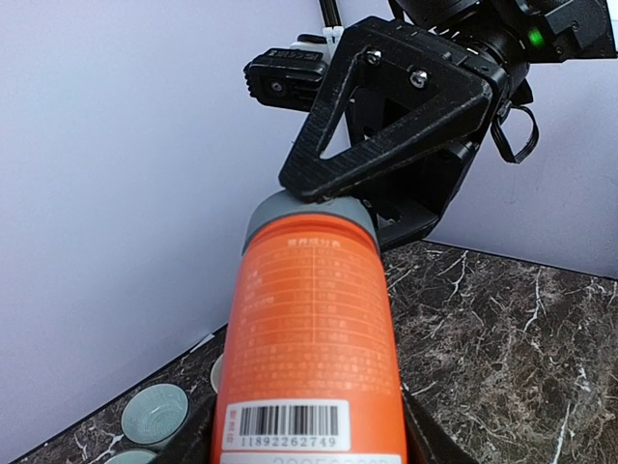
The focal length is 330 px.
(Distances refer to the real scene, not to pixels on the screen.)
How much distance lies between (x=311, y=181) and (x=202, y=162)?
20.53 inches

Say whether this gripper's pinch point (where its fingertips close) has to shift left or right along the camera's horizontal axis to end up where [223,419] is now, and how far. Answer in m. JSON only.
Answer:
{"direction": "left", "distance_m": 0.020}

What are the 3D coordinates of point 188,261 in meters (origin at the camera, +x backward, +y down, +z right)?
(-0.594, 0.052, -0.209)

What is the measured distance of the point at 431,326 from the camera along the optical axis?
50.8cm

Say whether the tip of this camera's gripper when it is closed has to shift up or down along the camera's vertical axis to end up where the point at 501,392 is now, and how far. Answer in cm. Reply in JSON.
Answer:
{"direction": "down", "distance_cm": 15.8}

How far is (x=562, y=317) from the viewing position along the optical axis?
42.0cm

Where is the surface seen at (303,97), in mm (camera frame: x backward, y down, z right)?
(-191, -83, 2)

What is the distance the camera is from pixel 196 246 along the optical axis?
0.600 m

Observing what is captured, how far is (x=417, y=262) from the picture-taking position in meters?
0.685

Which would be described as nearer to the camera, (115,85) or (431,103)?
(431,103)

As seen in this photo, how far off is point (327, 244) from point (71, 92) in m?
0.528

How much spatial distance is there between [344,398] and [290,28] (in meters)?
0.784

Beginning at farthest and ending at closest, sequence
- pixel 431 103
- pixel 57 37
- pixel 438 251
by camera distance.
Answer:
pixel 438 251, pixel 57 37, pixel 431 103

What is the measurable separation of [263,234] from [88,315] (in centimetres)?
52.6

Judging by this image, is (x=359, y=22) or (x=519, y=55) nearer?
(x=359, y=22)

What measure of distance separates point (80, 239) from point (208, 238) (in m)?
0.241

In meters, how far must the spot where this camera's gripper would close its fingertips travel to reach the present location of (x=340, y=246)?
0.051

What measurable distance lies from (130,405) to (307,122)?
482 mm

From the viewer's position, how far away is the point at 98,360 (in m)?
0.486

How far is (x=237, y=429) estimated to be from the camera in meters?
0.061

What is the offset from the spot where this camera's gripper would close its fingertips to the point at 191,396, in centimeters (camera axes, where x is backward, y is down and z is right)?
(-38.3, 21.1, -18.0)

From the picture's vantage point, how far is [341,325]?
75mm

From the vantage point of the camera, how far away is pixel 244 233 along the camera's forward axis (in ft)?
2.196

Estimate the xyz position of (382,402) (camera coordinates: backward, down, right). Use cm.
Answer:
(-6.6, 3.7, 1.8)

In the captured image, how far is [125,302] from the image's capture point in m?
0.516

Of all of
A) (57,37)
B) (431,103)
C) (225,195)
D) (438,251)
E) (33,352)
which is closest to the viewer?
(431,103)
